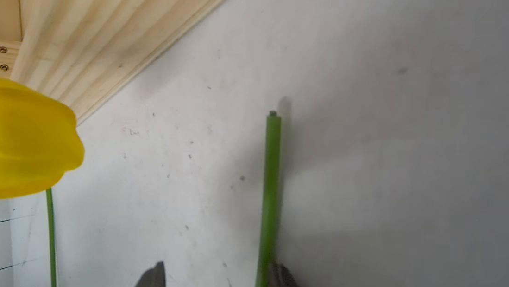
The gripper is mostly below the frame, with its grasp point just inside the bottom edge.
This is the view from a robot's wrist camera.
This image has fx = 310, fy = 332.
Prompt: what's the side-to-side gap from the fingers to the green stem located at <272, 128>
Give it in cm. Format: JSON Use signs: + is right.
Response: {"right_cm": 1.7}

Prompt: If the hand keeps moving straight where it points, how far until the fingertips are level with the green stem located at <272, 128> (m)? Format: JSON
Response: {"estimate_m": 0.019}

